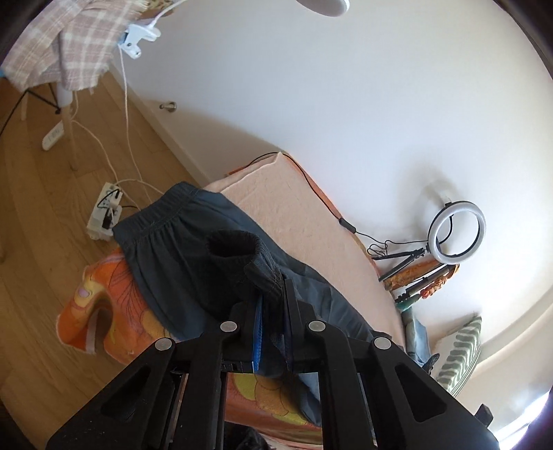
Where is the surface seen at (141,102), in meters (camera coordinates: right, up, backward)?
(-0.589, 0.568, -0.691)

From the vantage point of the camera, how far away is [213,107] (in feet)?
2.126

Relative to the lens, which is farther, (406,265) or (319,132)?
(406,265)

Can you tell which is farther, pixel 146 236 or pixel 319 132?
pixel 319 132

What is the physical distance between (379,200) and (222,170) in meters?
0.568

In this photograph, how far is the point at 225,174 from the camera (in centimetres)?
74.8

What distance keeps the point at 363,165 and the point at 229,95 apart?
1.671 ft

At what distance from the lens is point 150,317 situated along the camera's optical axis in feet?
0.425

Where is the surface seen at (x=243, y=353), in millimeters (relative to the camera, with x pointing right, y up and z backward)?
(-10, -44, -65)

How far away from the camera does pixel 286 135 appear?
63.8 cm

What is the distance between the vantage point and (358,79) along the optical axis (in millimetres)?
492

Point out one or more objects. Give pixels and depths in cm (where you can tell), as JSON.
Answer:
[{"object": "power strip", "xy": [105, 211], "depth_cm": 37.1}, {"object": "waistband", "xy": [156, 218], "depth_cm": 16.8}, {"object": "ribbed leg cuff", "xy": [241, 250]}]

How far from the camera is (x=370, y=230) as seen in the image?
0.701 m

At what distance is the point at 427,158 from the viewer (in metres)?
0.534

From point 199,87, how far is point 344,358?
0.848m

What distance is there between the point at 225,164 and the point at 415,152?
661mm

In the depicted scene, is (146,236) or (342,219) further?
(342,219)

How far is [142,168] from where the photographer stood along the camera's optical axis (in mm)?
606
